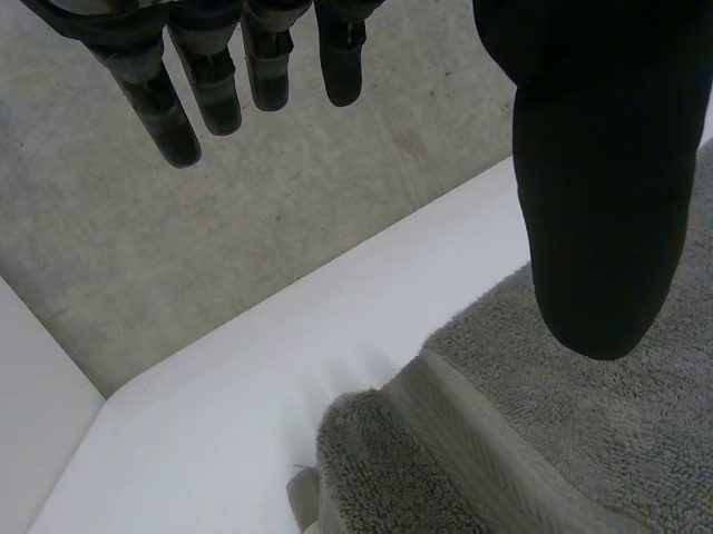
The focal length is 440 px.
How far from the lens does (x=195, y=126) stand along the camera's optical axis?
1.991 feet

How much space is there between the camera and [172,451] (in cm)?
39.0

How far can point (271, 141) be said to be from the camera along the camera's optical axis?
2.099 feet

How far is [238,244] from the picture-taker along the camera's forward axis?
65.7cm

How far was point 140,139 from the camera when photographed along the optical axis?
596 mm

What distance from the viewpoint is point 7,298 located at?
558 millimetres

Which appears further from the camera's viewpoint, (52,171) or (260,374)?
(52,171)

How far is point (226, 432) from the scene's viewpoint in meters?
0.370

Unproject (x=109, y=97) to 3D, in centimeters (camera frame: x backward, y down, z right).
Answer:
(-57.6, -23.1, -32.9)

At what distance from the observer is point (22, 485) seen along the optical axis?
0.422 meters

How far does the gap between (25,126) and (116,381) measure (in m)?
0.370

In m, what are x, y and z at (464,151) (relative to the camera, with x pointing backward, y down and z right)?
(-0.721, -0.197, 0.176)

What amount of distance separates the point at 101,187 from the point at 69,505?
1.294 feet

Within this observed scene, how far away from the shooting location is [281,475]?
282 millimetres

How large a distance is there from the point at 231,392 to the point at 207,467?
0.356ft

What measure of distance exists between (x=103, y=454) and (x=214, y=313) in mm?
250

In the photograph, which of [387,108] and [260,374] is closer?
[260,374]

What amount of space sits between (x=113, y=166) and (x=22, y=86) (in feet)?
0.445

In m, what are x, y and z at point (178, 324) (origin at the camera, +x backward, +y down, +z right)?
(-0.658, 0.081, -0.270)

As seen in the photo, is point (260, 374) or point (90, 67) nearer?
point (260, 374)

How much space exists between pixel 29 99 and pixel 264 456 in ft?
1.823
